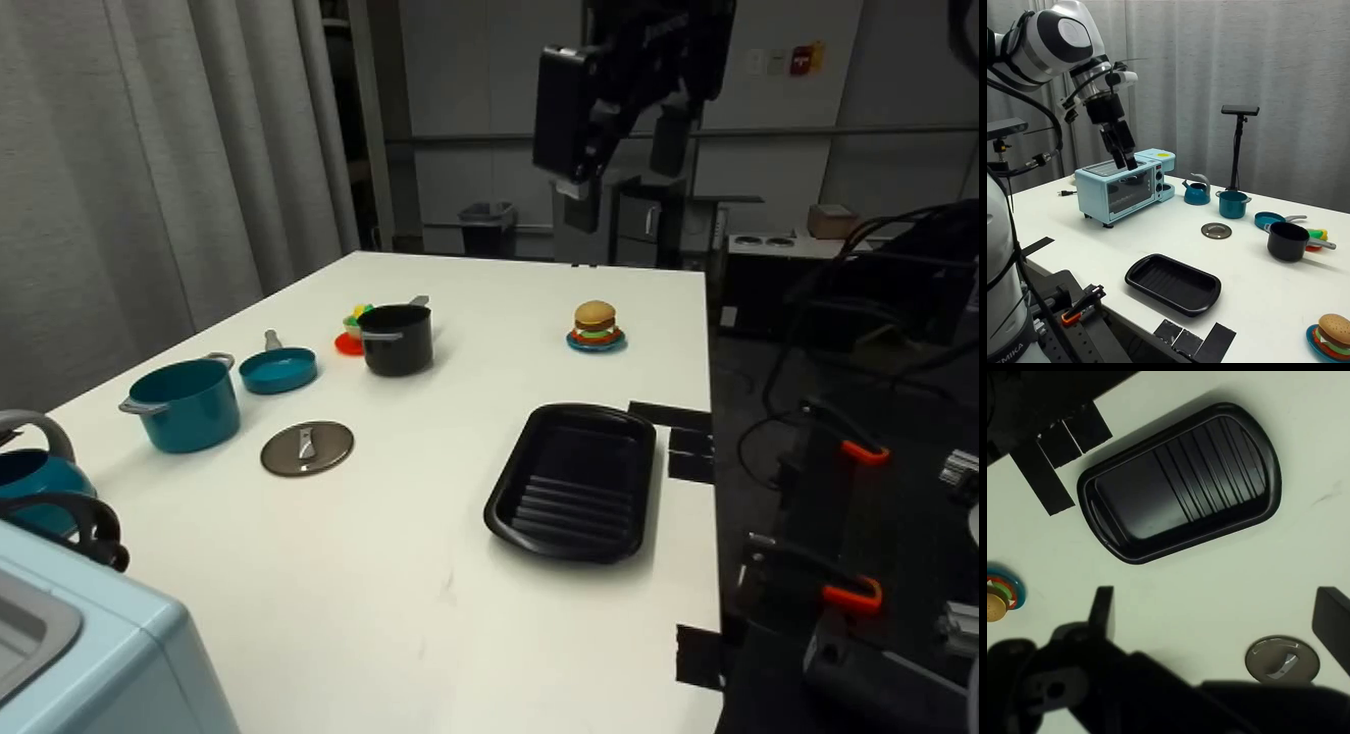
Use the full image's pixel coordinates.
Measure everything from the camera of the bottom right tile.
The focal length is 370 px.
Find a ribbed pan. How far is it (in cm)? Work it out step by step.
Position in the image: (1179, 484)
Endpoints: (1093, 535), (1272, 445)
Size in pixels = √((1272 - 1093)² + (535 - 445)²) = 200 px
Real size ≈ 25.9 cm
Depth = focal length × real size / size in pixels = 370 × 25.9 / 200 = 47.9 cm
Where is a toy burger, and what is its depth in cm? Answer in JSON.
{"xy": [987, 606], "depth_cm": 63.2}
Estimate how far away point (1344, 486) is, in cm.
44.0
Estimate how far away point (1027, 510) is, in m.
0.574
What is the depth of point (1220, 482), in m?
0.467
